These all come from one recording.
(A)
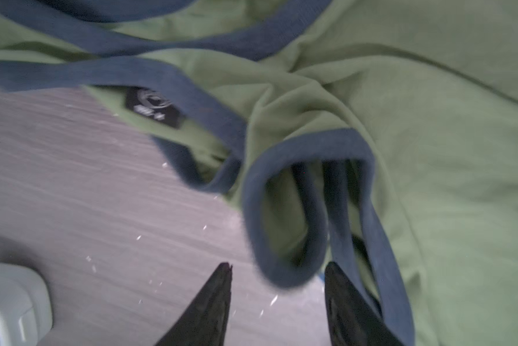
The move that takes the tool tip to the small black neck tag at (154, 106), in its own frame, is 7.2cm left, 6.4cm up and 6.4cm forward.
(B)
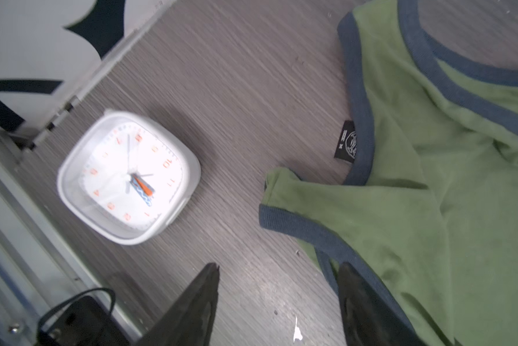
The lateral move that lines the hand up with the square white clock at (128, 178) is 12.3cm left.
